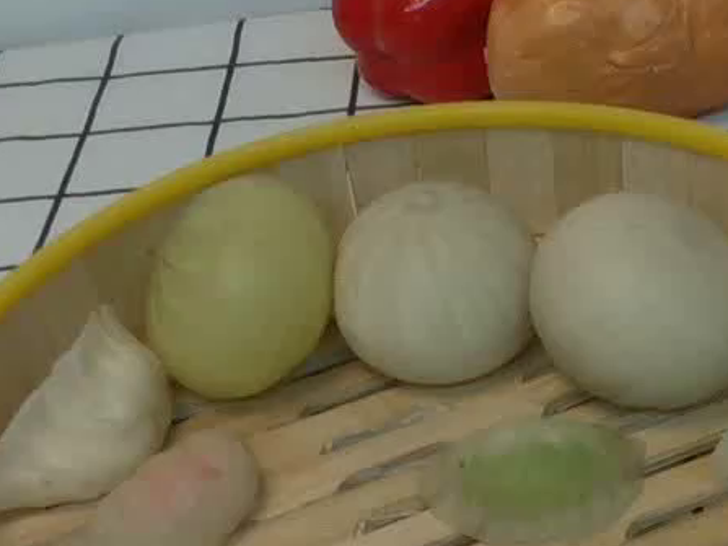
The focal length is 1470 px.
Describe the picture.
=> A yellow-rimmed woven basket holds pale round items, a dumpling-like piece, a pinkish item and a translucent one with a green center, with a red pepper-like object and a brown bread-like one behind it on a white cloth with a black grid.
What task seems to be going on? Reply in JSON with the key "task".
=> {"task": "picking or placing food items in a woven basket"}
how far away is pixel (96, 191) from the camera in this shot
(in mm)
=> ~479mm.
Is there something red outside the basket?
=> Yes, a shiny red object that looks like a bell pepper sits behind the basket.
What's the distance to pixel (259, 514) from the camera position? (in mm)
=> ~333mm.
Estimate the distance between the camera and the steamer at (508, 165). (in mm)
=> ~372mm.
